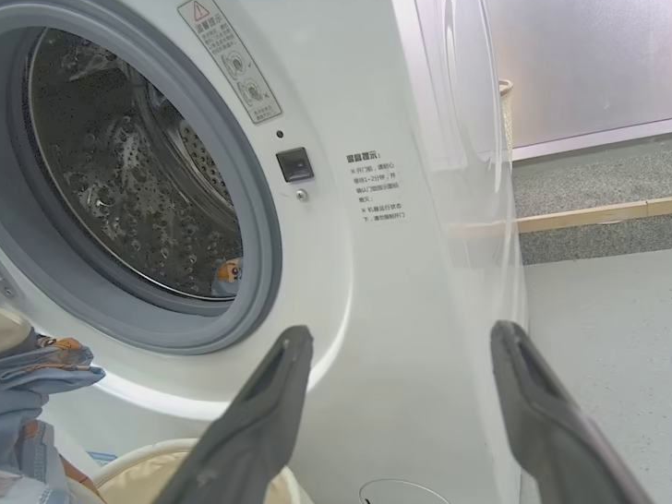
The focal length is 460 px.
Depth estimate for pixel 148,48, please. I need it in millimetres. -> The camera is separated from pixel 148,48 by 322 millimetres.
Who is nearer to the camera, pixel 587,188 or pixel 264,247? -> Of pixel 587,188 and pixel 264,247, nearest the camera position is pixel 264,247.
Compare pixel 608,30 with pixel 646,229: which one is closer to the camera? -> Of pixel 608,30 and pixel 646,229, the one in front from the camera's view is pixel 646,229.
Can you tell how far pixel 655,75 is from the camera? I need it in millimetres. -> Along the camera's viewing axis, pixel 655,75 is 994 millimetres out.
